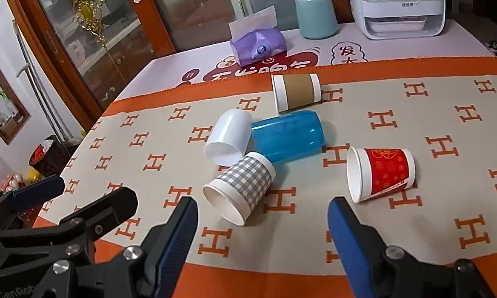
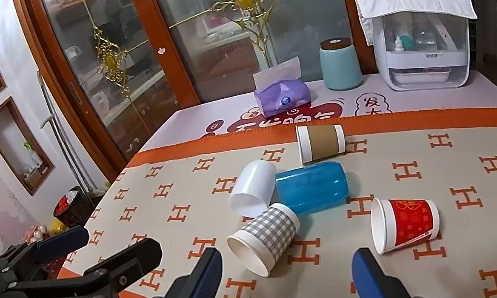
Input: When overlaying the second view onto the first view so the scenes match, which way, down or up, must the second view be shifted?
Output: up
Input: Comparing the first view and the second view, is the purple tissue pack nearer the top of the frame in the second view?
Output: no
